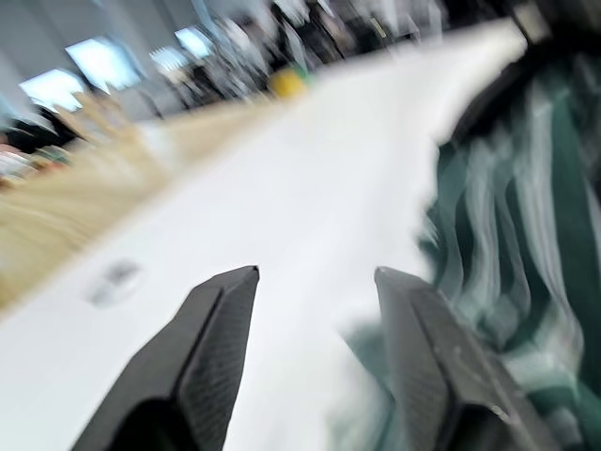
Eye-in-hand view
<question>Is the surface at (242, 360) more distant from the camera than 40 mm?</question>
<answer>Yep.</answer>
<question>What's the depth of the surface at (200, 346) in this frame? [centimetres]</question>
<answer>6.1 cm.</answer>
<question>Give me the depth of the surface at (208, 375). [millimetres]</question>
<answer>63 mm.</answer>
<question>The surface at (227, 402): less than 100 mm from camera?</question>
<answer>Yep.</answer>
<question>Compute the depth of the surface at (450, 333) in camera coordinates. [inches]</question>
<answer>2.4 in.</answer>
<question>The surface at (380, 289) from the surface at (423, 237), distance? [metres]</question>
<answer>0.121 m.</answer>
